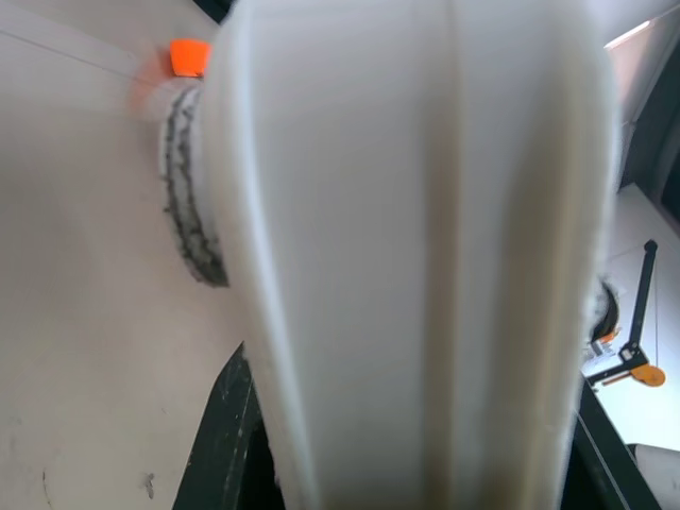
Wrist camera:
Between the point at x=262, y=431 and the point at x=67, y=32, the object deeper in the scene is the point at x=67, y=32.
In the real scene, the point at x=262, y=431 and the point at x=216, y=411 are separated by 0.8 cm, point to point.
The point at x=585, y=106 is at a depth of 5.1 cm.
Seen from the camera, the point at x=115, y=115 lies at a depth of 27.3 cm.
